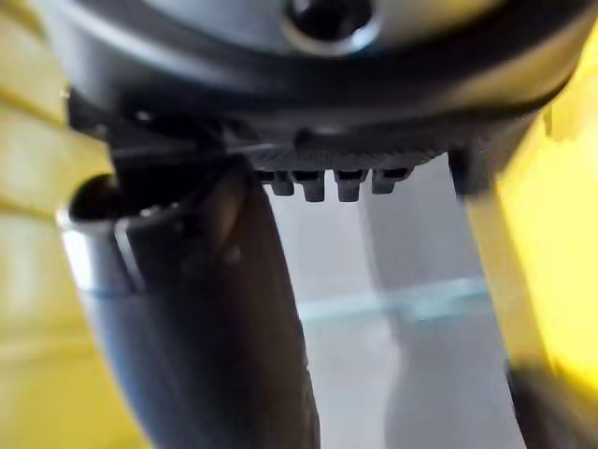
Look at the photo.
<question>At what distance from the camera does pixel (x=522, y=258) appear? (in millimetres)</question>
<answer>81 millimetres</answer>
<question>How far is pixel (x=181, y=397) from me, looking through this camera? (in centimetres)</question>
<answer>6.0 centimetres</answer>
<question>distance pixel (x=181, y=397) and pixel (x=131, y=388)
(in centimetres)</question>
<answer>1.1 centimetres</answer>
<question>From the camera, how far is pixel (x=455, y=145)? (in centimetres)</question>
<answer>6.4 centimetres</answer>
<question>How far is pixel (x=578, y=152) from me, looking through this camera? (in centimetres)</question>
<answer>7.8 centimetres</answer>
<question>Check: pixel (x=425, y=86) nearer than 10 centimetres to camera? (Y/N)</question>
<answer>Y</answer>
